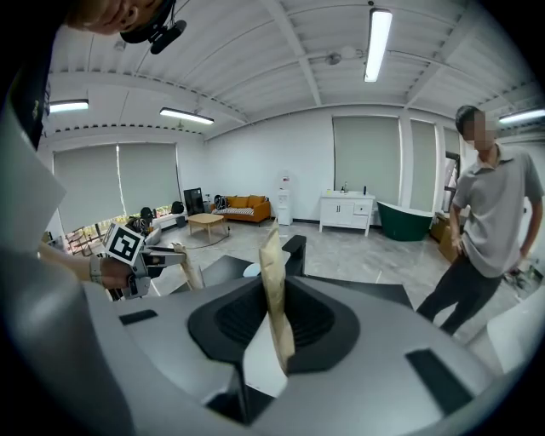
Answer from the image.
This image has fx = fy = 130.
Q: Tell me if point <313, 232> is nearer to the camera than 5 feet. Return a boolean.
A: False
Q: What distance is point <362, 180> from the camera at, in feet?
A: 8.2
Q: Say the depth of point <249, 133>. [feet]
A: 10.5
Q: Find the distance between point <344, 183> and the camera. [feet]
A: 8.8
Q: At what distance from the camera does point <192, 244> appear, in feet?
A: 7.6
